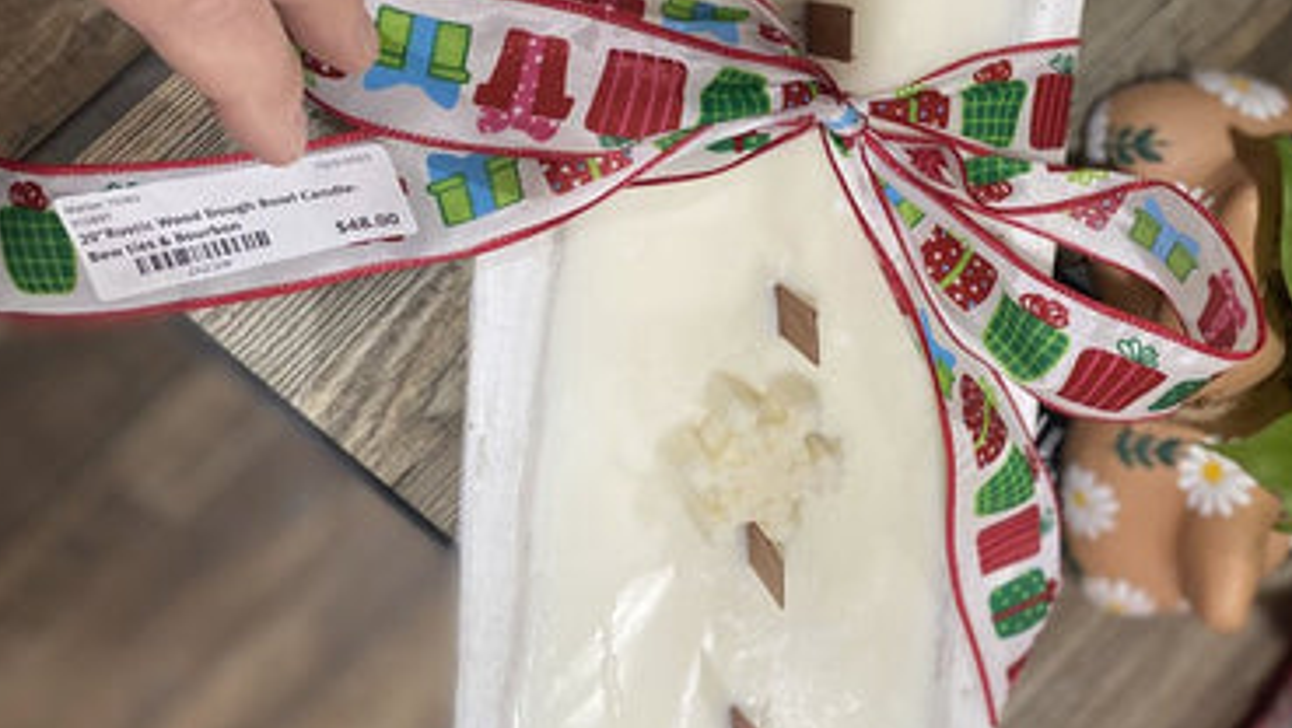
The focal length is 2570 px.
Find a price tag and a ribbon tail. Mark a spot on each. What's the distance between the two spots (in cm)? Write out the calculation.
Price tag: pixel (232, 218), depth ~ 46.4 cm
Ribbon tail: pixel (246, 246), depth ~ 46.6 cm
Difference across the image ~ 0.6 cm
Depth difference = 46.6 - 46.4 = 0.2 cm
Total distance = sqrt(difference across the image**2 + depth difference**2) = sqrt(0.6**2 + 0.2**2) = 0.6 cm
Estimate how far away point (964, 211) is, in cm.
48.8
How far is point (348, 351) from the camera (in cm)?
53.0
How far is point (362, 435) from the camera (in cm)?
53.5
